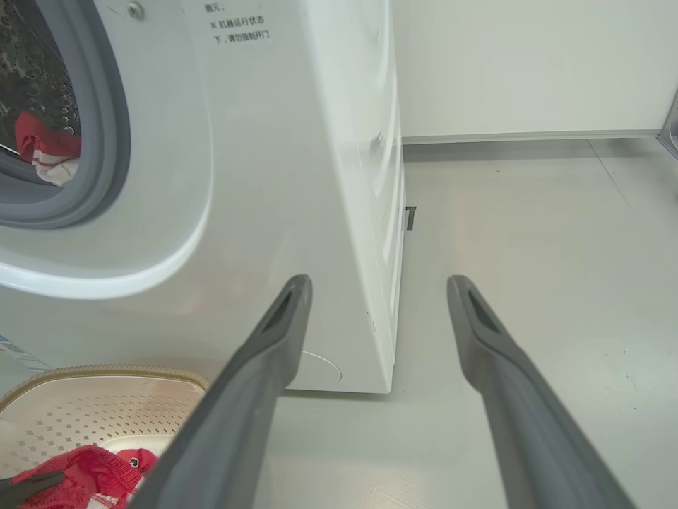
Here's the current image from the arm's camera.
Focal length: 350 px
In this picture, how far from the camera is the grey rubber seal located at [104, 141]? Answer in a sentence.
The grey rubber seal located at [104, 141] appears at a camera distance of 22.6 cm.
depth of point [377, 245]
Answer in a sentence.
The z-distance from the camera to point [377, 245] is 31.2 cm.
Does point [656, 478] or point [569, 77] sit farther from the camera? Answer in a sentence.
Of point [656, 478] and point [569, 77], the one sitting further away is point [569, 77].
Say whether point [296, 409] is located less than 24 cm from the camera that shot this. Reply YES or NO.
NO.
